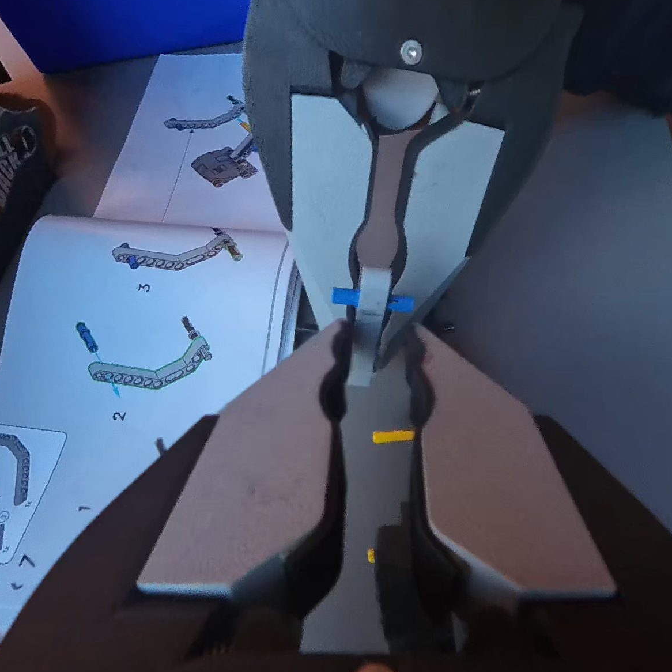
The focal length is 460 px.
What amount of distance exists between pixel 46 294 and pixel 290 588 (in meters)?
0.213

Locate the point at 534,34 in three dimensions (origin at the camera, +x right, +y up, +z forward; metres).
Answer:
(0.054, 0.079, 0.125)

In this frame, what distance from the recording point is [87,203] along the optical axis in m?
0.300

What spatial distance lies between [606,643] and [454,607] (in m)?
0.024

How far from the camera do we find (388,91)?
0.155 m

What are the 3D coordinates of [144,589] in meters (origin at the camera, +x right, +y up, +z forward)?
(-0.026, -0.035, 0.064)

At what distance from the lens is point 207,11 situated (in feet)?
1.204

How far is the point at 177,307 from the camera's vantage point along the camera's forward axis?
224mm

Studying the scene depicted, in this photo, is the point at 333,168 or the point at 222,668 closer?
the point at 222,668

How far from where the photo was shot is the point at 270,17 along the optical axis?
0.436 ft

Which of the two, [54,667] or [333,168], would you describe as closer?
[54,667]

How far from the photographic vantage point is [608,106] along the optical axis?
0.318 metres

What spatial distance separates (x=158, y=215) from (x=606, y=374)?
25.8cm

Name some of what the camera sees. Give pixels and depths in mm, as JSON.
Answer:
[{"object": "blue pin", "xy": [343, 297], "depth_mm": 139}, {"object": "beam", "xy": [369, 338], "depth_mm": 148}, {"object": "open instruction booklet", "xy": [156, 355], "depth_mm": 221}]

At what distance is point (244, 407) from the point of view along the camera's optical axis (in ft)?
0.324

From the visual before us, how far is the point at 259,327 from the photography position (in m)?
0.219

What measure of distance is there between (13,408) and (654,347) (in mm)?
302
